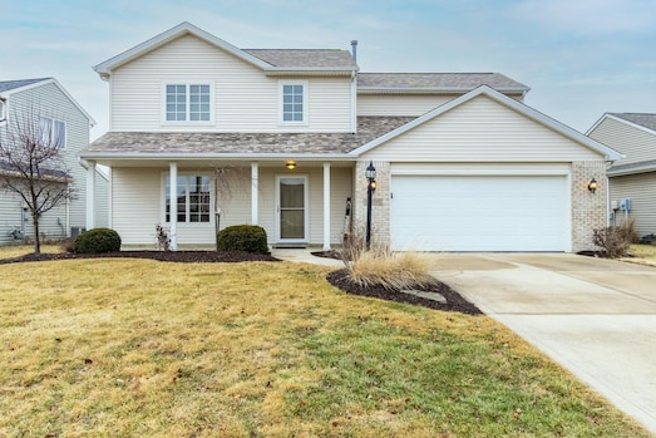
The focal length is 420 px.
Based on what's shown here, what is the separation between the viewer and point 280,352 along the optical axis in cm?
413

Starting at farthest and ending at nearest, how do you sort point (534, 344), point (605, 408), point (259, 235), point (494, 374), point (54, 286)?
point (259, 235), point (54, 286), point (534, 344), point (494, 374), point (605, 408)

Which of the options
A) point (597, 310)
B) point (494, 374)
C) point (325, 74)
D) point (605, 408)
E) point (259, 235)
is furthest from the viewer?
point (325, 74)

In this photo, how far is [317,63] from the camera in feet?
45.9

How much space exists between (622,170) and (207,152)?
58.8 feet

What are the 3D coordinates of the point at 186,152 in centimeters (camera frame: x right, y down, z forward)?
(-415, -194, 1205)

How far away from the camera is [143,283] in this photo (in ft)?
23.5

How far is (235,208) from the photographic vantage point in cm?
1392

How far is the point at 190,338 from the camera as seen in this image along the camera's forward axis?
449 cm

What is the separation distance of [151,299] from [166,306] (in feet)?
1.76

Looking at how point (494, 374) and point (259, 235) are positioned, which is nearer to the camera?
point (494, 374)

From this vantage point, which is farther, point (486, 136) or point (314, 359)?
point (486, 136)

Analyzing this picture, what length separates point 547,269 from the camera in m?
9.06

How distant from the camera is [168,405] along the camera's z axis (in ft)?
10.2

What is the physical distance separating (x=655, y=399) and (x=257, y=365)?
322cm

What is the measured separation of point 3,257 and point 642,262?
54.0 ft

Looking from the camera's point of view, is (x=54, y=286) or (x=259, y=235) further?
(x=259, y=235)

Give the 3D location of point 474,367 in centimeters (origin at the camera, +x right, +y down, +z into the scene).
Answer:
(134, 135, 382)

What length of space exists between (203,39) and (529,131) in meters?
10.6

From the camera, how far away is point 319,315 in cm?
536

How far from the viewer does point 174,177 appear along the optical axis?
1256 cm

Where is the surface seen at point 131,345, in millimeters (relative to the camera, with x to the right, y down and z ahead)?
(-2049, 1316, 4288)

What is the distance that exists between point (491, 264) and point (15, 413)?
9177 millimetres
